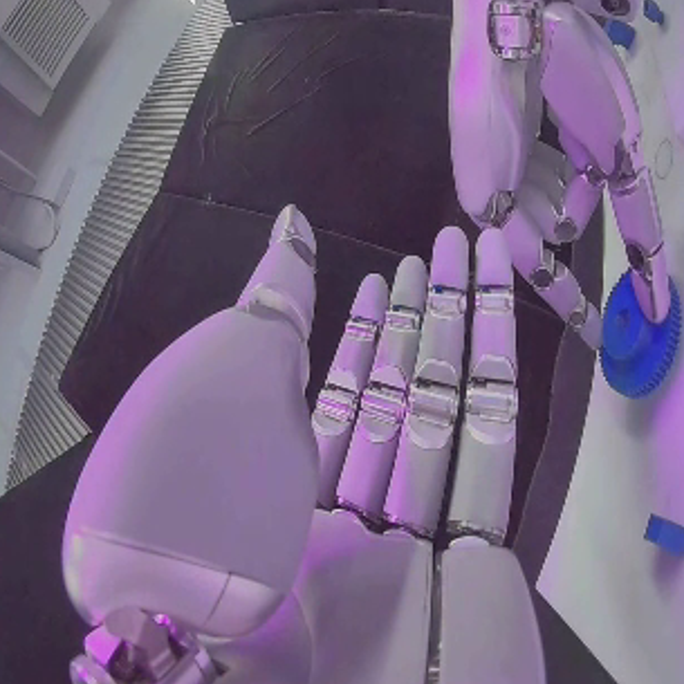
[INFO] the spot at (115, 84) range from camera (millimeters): 1078
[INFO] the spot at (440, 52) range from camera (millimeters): 782
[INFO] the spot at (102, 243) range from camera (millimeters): 960
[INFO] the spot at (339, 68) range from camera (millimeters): 832
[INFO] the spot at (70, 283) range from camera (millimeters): 966
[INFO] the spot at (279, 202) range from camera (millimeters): 793
